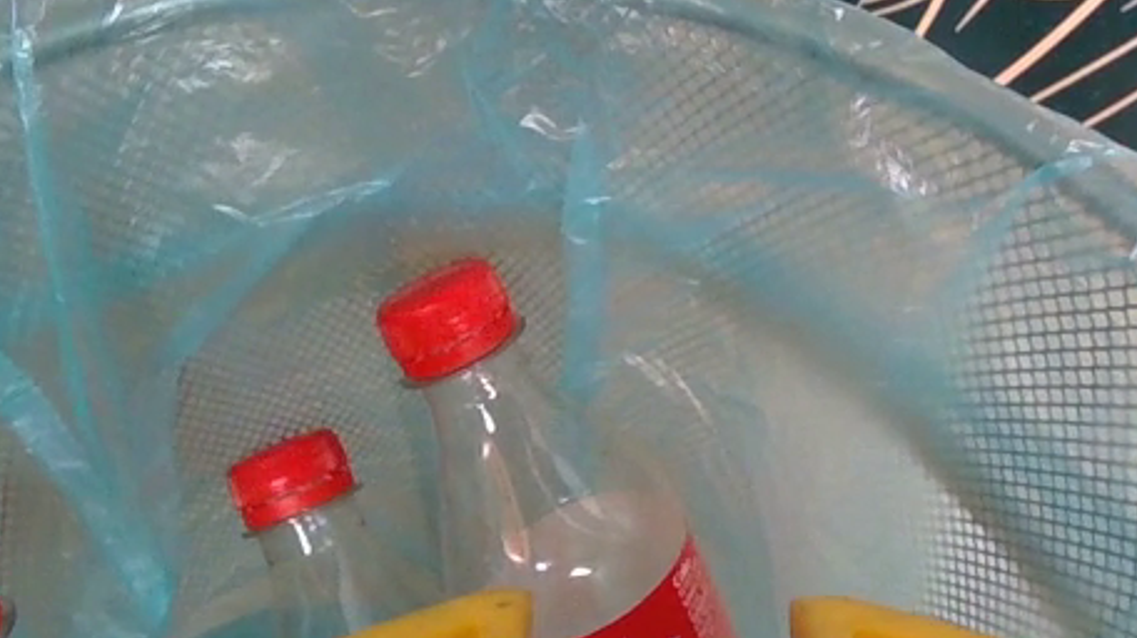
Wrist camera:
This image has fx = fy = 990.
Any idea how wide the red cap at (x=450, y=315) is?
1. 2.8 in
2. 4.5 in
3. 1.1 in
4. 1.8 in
3.

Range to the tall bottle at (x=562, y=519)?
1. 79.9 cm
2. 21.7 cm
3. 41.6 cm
2.

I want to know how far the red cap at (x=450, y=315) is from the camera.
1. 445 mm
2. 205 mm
2.

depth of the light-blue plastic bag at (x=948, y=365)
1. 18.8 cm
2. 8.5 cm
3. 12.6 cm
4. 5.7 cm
1.

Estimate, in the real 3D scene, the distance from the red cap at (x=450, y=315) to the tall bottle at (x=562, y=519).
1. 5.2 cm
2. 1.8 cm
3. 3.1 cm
1.

